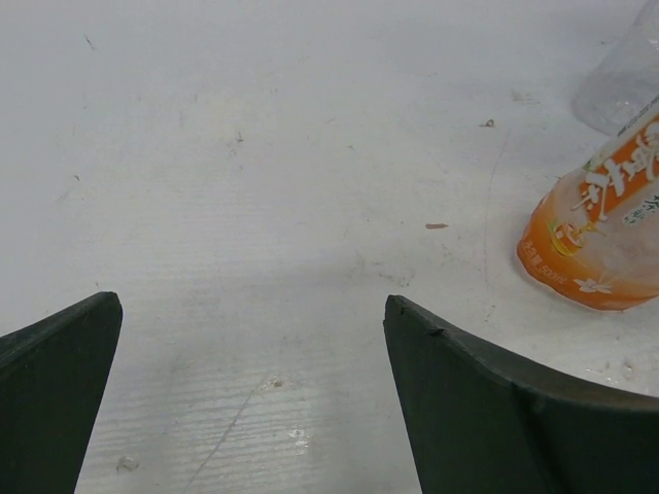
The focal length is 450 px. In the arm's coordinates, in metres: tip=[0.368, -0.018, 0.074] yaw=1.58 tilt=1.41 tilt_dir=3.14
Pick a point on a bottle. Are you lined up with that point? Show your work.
Bottle: at (613, 242)
Going straight down, the gripper lands at: (247, 359)
Error right in the image ≈ 0.148 m
Error up in the image ≈ 0.035 m
Image right, in the arm's axes = (cos(yaw), sin(yaw)) = (cos(1.58), sin(1.58)) = (-0.009, 1.000)
Image up, in the arm's axes = (-sin(yaw), cos(yaw)) = (-1.000, -0.009)
Move = error right × image right + error up × image up = 0.148 × (-0.009, 1.000) + 0.035 × (-1.000, -0.009) = (-0.036, 0.148) m
Target = tip + move = (0.368, -0.018) + (-0.036, 0.148) = (0.332, 0.130) m
Distance to move = √((-0.036)² + 0.148²) = 0.152 m
Lined up (within 0.02 m)? 0.152 ≥ 0.02, so no
